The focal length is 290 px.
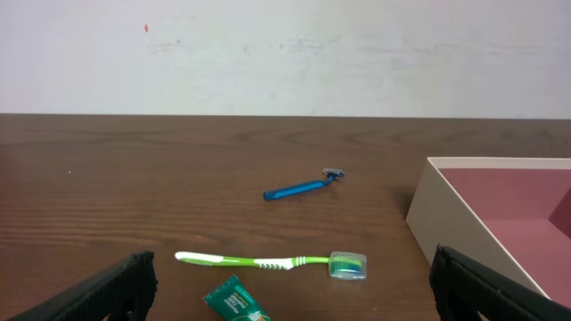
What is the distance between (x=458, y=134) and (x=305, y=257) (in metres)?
0.45

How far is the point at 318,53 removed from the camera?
552 millimetres

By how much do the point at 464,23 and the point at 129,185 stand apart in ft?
2.09

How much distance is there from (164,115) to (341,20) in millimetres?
395

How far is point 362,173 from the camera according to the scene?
44.3 centimetres

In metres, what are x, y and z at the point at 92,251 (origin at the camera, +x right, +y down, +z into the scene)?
(-0.204, 0.094, 0.300)

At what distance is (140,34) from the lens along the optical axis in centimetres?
51.6

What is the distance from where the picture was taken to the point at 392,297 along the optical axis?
0.880 feet

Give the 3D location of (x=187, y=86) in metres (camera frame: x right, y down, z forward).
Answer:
(-0.197, -0.148, 0.571)

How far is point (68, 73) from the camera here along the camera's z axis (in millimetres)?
544

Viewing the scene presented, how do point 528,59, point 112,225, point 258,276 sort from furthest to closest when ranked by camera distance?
point 528,59
point 112,225
point 258,276

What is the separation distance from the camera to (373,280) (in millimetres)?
283

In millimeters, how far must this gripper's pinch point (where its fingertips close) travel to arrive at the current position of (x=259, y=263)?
206

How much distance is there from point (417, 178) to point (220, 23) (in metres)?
0.42

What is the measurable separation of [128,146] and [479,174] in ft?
1.67

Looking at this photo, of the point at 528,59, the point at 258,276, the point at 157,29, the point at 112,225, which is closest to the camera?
the point at 258,276

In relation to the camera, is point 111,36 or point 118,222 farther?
point 111,36

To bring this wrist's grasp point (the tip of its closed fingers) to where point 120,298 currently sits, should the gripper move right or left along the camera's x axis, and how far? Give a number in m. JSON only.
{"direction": "left", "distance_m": 0.044}

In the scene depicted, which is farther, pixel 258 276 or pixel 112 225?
pixel 112 225

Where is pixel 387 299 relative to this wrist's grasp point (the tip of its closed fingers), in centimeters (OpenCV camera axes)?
(9.4, 9.5, 17.2)

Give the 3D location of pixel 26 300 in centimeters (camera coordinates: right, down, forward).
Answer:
(-23.0, 12.3, 25.2)

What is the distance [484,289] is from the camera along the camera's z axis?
65 mm

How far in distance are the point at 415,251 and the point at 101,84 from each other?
61.2cm

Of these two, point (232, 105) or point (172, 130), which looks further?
point (232, 105)

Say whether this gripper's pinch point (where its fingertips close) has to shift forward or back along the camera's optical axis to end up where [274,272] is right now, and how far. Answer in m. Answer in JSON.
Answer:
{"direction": "forward", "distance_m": 0.191}

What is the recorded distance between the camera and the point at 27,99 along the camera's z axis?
566mm

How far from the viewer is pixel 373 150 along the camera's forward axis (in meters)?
0.51
